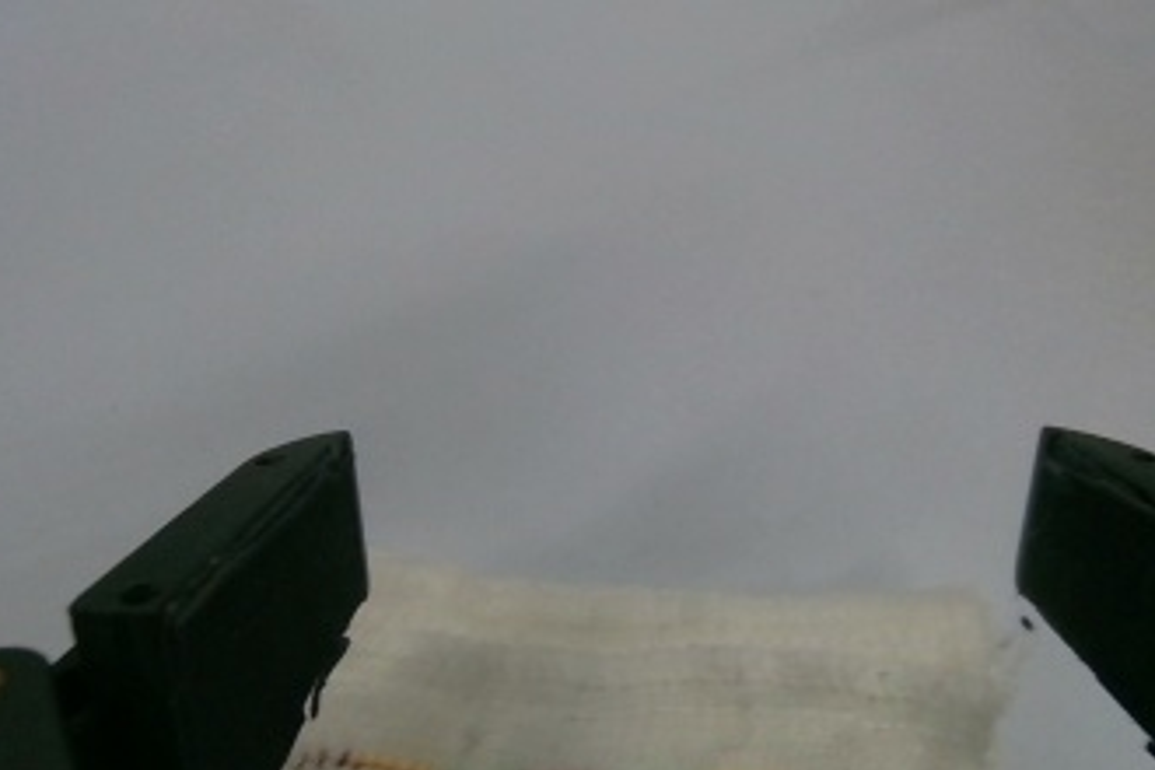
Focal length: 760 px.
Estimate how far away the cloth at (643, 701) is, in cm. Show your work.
Real size ≈ 13.8 cm
Edges: (323, 701), (1002, 701)
Size in pixels = 1002 − 323 = 679 px
Distance = focal length × real size / size in pixels = 760 × 13.8 / 679 = 15.4 cm
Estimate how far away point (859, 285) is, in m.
0.218
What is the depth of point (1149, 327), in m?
0.217
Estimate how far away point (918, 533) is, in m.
0.177
